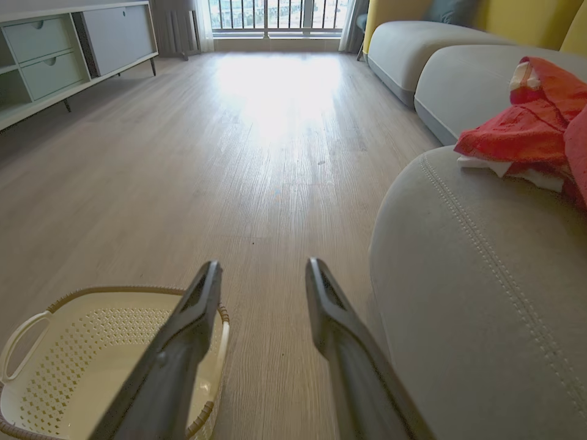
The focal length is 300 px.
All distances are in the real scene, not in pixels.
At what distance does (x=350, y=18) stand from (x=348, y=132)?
2.444m

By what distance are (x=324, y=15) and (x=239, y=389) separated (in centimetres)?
400.0

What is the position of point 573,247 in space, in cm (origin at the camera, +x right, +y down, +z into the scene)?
(24.6, 2.5, 28.6)

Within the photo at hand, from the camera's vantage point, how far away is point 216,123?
1.540 metres

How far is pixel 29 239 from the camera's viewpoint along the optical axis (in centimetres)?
78.3

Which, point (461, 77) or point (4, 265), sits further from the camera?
point (461, 77)

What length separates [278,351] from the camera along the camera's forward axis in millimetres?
573

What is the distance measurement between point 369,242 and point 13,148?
1638 millimetres

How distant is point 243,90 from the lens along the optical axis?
205.4 cm

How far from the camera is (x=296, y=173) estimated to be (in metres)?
1.131

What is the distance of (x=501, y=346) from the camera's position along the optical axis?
0.261m

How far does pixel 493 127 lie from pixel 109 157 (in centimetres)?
133.4

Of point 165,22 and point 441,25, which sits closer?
point 441,25

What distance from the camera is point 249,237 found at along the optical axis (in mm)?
830

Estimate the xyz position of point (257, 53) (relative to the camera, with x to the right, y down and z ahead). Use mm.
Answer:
(-390, -1784, 3198)

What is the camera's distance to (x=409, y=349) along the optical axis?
15.62 inches

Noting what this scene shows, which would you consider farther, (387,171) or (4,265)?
(387,171)
